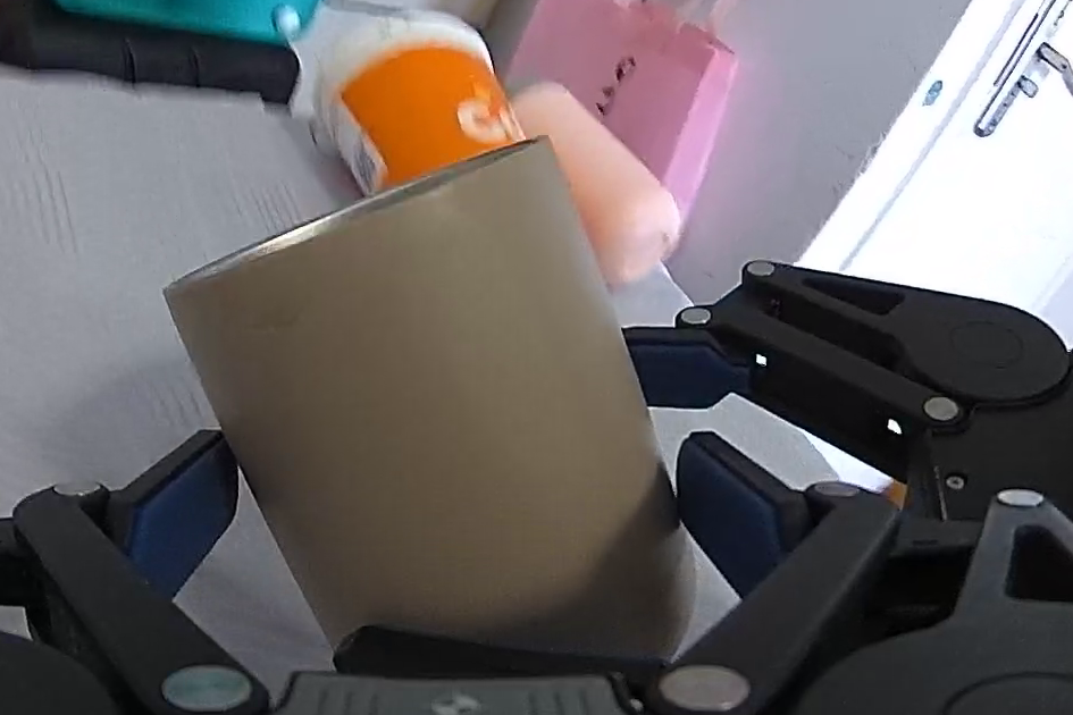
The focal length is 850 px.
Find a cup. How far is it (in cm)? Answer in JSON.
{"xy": [417, 371], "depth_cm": 11.4}
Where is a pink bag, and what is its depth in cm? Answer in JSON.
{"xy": [631, 55], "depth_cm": 101.2}
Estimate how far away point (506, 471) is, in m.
0.12
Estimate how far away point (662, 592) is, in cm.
12.9
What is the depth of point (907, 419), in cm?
14.6
